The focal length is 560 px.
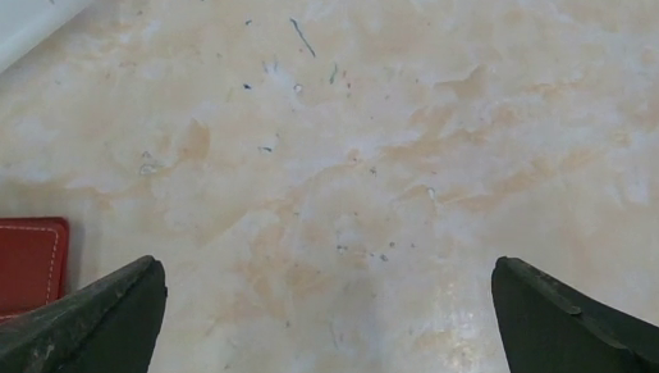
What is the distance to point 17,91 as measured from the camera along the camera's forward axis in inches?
11.03

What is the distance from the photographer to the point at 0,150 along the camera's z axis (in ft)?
0.898

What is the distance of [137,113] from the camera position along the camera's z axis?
0.278 metres

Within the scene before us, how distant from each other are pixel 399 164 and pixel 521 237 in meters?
0.069

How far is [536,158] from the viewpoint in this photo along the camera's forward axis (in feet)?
0.905

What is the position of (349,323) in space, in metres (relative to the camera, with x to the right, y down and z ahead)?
(0.010, 0.064, 0.259)

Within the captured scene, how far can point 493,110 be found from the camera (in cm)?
28.1

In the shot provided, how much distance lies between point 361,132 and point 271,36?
0.069m

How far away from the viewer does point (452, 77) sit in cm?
28.4

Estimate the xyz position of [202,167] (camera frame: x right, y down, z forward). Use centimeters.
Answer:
(-6.2, -0.9, 27.3)

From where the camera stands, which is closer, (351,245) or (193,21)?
(351,245)

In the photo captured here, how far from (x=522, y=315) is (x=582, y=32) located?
0.219m

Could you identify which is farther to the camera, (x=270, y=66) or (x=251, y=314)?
(x=270, y=66)

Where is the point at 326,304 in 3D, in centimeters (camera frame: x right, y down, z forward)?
(-0.1, 5.5, 26.0)

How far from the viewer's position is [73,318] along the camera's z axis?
0.101m

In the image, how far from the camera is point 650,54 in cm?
28.8

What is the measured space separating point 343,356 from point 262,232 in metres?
0.069

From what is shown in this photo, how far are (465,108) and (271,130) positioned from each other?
3.88 inches

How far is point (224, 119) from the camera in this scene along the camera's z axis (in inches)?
10.95

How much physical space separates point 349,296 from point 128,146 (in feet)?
0.428
